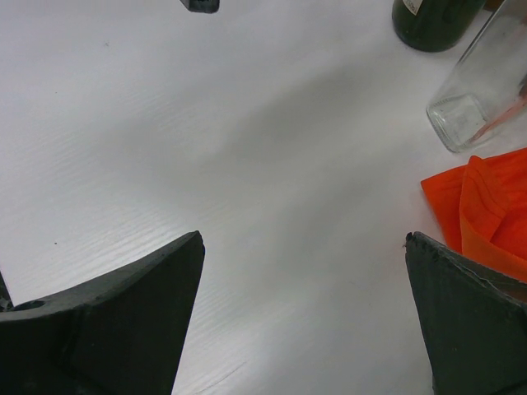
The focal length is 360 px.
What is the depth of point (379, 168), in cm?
30.1
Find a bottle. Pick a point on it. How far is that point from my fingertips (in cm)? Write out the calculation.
Where the fingertips would meet: at (303, 239), depth ≈ 15.0 cm
Bottle: at (431, 20), depth ≈ 30.0 cm
Forward = object depth − fingertip depth = 30.0 − 15.0 = 15.0 cm
Right of the fingertips ≈ 10.7 cm
Down from the fingertips ≈ -16.8 cm
Distance = √(forward² + right² + down²) = √(15.0² + 10.7² + (-16.8)²) = 24.9 cm
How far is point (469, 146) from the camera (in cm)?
30.7
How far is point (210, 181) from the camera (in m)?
0.289
